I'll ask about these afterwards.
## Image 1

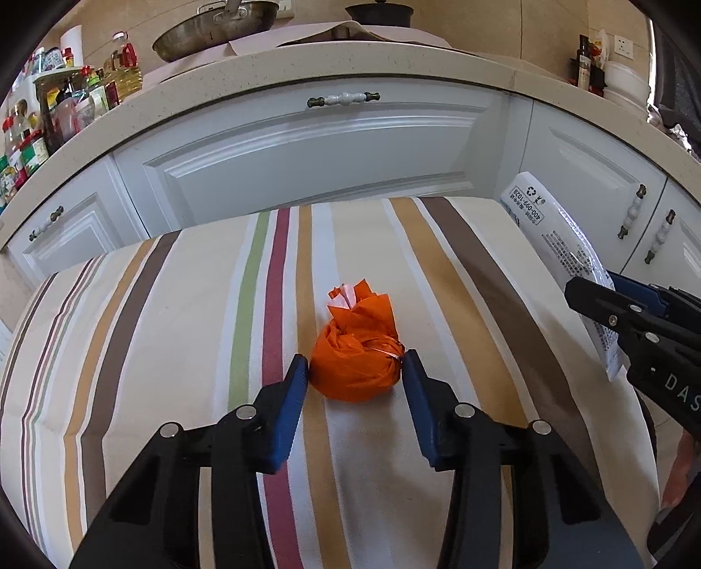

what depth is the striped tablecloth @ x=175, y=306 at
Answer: approximately 17.0 cm
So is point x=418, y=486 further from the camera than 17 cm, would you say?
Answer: no
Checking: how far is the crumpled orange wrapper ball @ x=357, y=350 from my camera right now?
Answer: approximately 11.0 cm
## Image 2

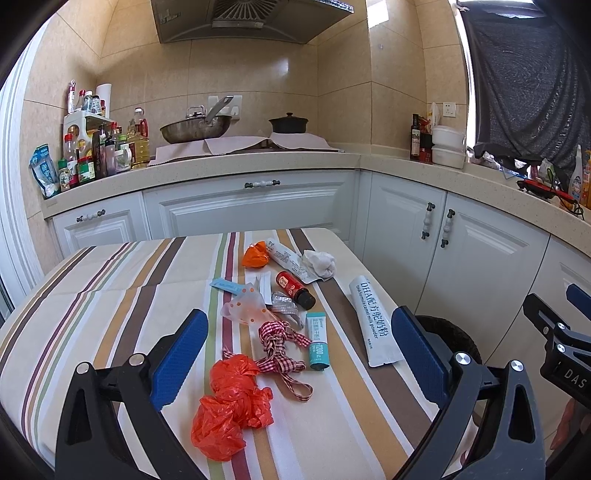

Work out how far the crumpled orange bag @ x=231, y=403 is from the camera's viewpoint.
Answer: approximately 12.9 cm
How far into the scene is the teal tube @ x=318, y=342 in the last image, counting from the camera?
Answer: approximately 22.4 cm
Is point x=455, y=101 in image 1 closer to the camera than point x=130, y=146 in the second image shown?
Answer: yes
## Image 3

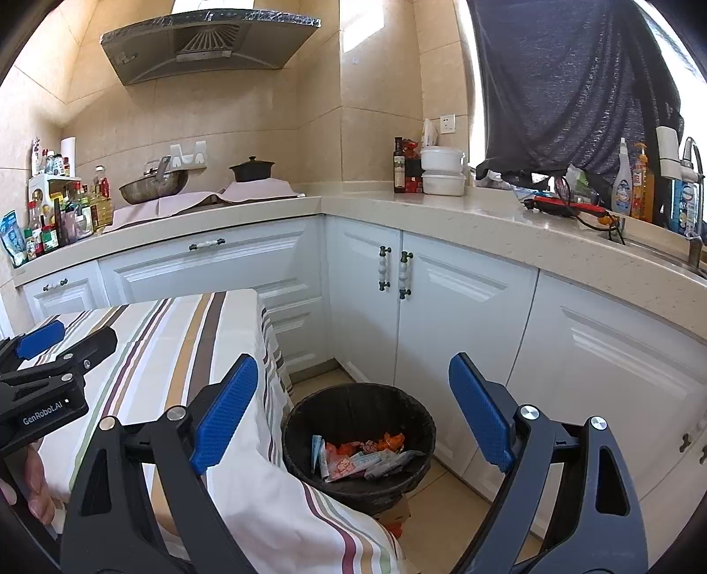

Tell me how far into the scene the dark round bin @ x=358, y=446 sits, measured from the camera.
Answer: approximately 50.3 cm
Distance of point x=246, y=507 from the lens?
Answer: approximately 15.7 cm
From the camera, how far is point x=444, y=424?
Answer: approximately 62.8 cm
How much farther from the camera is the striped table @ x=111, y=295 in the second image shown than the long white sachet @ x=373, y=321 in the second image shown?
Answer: approximately 3.9 cm
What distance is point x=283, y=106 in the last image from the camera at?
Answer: approximately 119.2 cm
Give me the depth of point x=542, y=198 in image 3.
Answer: approximately 57.3 cm
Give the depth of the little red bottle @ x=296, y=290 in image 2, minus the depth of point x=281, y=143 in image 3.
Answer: -97.0 cm
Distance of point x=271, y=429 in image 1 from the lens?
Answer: approximately 7.2 cm
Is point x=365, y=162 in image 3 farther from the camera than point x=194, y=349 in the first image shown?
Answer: yes
